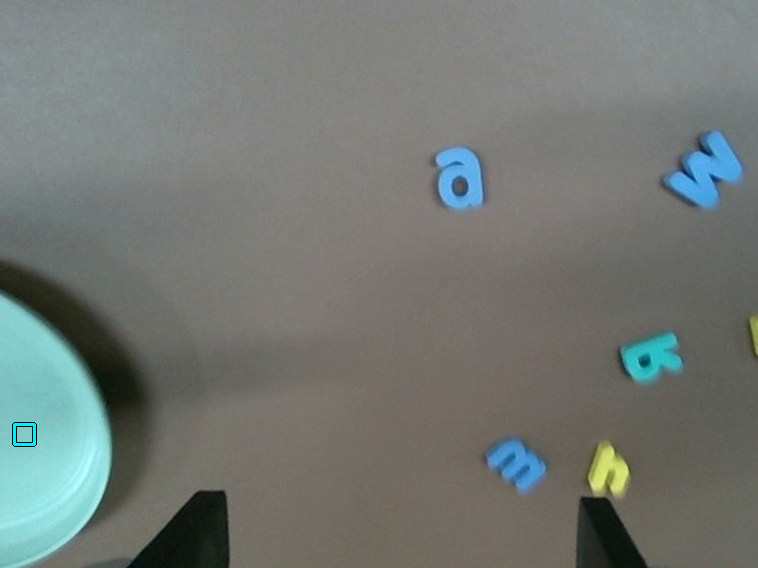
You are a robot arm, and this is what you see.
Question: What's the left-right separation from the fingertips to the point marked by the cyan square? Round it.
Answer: It comes to 24 cm left.

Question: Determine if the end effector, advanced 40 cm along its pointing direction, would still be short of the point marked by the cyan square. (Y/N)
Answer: N

